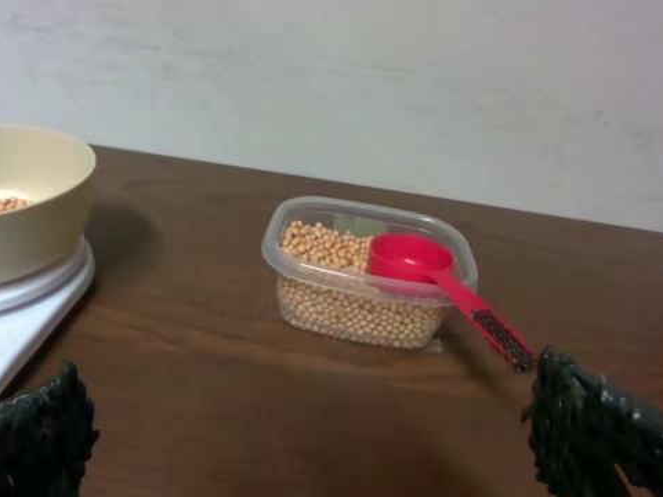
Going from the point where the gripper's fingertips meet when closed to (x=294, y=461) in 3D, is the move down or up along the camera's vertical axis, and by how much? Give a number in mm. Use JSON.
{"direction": "down", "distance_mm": 90}

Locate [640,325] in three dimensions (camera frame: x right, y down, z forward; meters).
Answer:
(0.293, 0.073, 0.445)

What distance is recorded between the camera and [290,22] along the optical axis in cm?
52.1

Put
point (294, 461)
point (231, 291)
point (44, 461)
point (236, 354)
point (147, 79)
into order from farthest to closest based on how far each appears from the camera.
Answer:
point (147, 79)
point (231, 291)
point (236, 354)
point (294, 461)
point (44, 461)

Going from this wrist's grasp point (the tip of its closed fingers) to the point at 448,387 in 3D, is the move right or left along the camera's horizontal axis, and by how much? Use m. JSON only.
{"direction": "right", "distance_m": 0.091}

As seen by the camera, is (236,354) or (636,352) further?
(636,352)

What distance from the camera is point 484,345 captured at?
0.377 m

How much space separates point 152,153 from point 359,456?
0.496 m

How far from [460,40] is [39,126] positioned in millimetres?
559

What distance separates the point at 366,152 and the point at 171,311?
1.160 ft

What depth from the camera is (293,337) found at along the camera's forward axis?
0.349 meters

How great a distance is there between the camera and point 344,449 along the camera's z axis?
0.896ft

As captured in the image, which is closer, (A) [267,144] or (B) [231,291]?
(B) [231,291]

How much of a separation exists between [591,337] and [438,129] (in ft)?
0.998

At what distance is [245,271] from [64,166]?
0.175 meters

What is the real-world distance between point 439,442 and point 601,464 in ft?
0.780

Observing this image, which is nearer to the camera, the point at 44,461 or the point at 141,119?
the point at 44,461

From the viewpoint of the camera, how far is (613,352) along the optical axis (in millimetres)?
399

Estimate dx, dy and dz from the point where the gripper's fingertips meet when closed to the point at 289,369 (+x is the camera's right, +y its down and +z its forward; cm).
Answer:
(-2.4, 5.2, 22.5)

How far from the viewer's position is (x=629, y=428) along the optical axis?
0.070m

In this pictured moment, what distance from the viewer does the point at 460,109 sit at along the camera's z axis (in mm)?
572

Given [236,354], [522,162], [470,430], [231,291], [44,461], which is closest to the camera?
[44,461]

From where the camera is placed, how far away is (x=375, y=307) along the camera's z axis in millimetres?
324

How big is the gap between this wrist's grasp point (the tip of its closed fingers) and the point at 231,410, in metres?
0.208

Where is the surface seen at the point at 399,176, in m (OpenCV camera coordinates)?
(0.092, -0.099, 0.619)

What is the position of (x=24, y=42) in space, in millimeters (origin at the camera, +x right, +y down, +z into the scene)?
(-385, -259, 530)

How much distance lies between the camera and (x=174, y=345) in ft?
1.047
